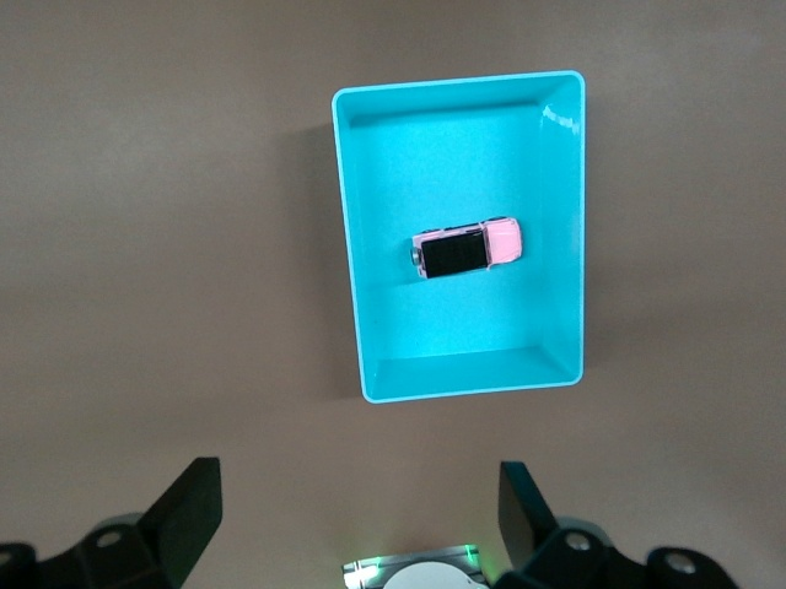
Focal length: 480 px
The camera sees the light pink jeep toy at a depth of 21 in.
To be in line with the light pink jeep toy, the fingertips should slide 4 in right.
